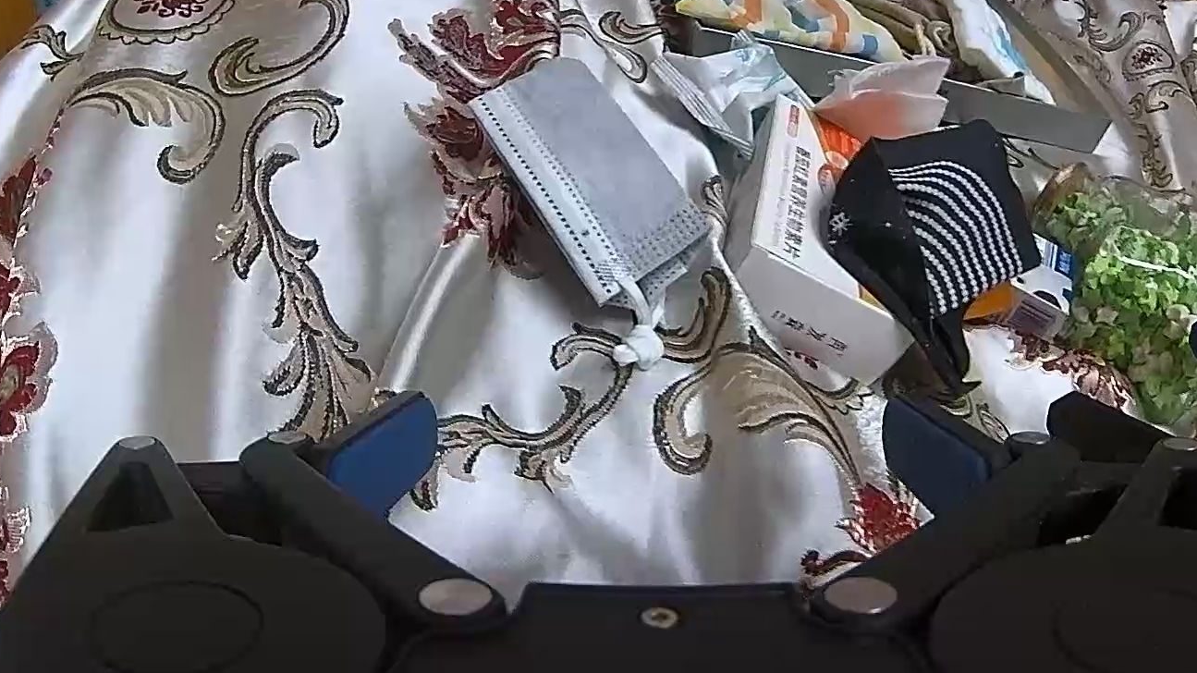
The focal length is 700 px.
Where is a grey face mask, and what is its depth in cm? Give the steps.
Pixel: (592, 182)
Opposite edges: (533, 68), (665, 296)
Size in the image = √((665 − 533)² + (296 − 68)²) = 263 px
True size ≈ 9.6 cm
Distance from the camera = focal length × true size ÷ size in the image = 700 × 9.6 ÷ 263 = 25.6 cm
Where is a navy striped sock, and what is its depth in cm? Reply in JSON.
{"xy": [934, 228], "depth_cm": 24.8}
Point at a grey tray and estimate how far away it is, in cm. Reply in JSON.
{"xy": [1013, 108], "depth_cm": 45.2}
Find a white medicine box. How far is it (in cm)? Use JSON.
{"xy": [805, 256], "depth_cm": 25.2}
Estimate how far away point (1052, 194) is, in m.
0.375
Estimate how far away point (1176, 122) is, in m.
0.488
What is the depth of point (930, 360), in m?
0.252
